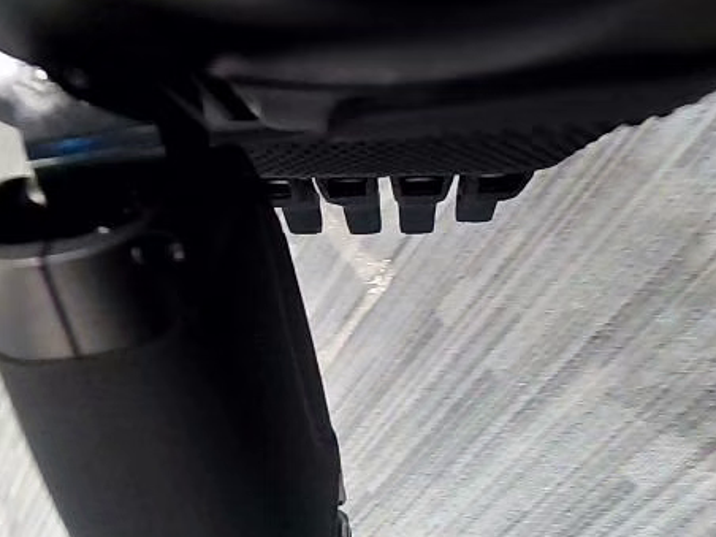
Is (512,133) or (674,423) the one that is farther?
(674,423)

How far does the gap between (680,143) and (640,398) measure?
0.292 meters

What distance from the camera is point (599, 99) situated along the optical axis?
0.050 metres

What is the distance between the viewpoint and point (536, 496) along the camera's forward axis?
58.9 centimetres

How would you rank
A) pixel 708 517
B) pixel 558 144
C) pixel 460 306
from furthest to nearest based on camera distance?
1. pixel 460 306
2. pixel 708 517
3. pixel 558 144

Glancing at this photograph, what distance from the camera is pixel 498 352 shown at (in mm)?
647

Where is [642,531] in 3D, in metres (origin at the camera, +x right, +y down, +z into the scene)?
(0.319, 0.295, 0.512)

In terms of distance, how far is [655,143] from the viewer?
1.848 feet

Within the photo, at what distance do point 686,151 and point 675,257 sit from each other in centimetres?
12.0

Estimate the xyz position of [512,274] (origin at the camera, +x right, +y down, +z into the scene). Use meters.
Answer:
(0.211, 0.009, 0.650)

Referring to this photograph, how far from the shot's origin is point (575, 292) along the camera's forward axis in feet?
1.948

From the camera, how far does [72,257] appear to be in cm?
4.3

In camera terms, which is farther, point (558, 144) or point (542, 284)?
point (542, 284)

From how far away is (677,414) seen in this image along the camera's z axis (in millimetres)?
510

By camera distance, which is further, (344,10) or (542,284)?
(542,284)

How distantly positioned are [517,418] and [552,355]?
0.097 meters

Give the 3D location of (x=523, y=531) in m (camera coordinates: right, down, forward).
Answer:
(0.213, 0.339, 0.592)

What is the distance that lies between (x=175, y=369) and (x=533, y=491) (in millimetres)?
657

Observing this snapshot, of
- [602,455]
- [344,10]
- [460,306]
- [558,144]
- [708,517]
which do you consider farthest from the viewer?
[460,306]

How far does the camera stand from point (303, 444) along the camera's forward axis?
59 mm

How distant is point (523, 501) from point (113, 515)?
66.1 centimetres

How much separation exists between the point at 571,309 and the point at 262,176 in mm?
605

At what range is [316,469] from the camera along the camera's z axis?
2.44 inches
